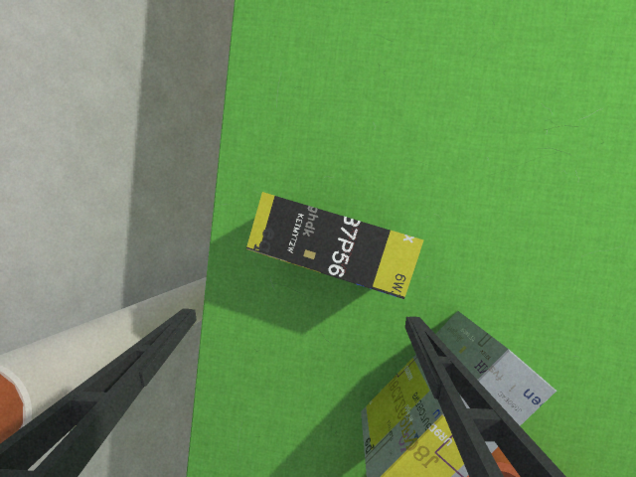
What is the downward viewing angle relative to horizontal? 84 degrees
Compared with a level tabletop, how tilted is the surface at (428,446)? 0 degrees
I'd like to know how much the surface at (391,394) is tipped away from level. 90 degrees
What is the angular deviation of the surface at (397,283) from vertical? 90 degrees
